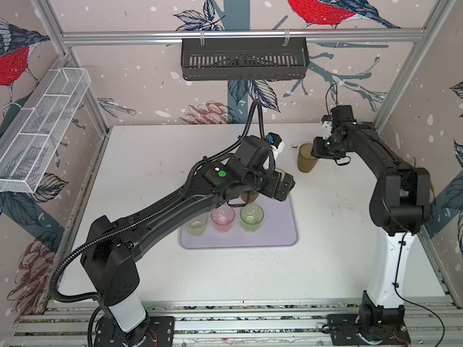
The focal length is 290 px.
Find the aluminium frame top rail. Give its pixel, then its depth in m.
(70, 37), 0.935 m
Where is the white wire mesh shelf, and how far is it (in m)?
(24, 161), 0.724 m
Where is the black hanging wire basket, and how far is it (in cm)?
(286, 58), 95.2 cm
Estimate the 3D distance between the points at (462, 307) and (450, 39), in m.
0.810
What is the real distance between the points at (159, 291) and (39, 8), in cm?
90.4
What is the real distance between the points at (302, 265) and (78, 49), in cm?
102.5
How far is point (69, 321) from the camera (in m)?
0.775
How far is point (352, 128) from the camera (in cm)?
75.2
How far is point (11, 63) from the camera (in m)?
0.766
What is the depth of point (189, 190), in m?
0.517
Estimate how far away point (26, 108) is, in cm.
77.9
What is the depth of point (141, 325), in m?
0.649
